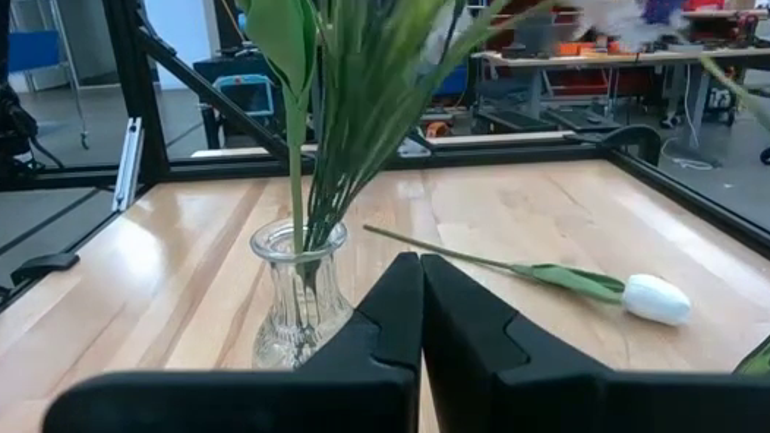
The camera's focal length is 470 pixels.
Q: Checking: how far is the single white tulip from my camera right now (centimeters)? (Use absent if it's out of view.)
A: 36.4
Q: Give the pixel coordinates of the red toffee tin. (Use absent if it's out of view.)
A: absent
